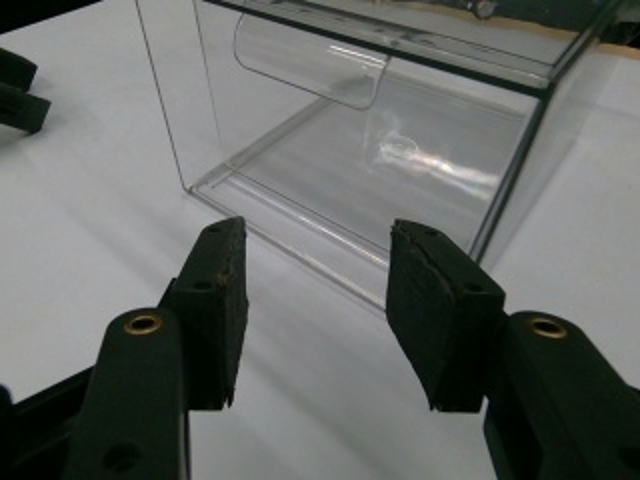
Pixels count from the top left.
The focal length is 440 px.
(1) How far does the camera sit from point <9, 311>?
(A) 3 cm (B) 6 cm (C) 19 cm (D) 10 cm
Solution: C
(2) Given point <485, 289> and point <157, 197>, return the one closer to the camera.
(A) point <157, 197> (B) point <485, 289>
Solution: B
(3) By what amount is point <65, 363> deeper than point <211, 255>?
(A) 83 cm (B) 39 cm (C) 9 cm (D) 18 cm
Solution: C
